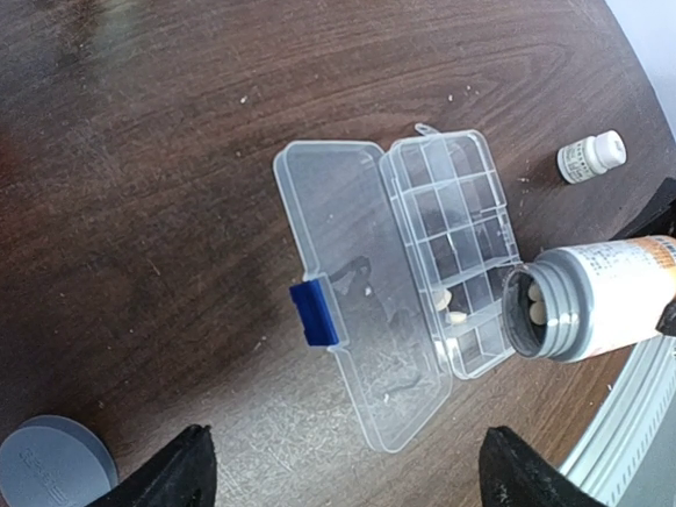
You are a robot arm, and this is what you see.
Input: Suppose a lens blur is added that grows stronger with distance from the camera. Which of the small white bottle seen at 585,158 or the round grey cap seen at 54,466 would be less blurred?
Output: The round grey cap
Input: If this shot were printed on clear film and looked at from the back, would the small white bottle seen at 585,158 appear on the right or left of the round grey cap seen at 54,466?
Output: Left
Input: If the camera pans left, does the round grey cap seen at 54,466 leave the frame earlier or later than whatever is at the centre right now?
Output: Later
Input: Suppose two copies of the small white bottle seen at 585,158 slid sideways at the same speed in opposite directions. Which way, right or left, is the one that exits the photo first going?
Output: Right
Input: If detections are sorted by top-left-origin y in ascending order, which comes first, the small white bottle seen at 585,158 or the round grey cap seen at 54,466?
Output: The small white bottle
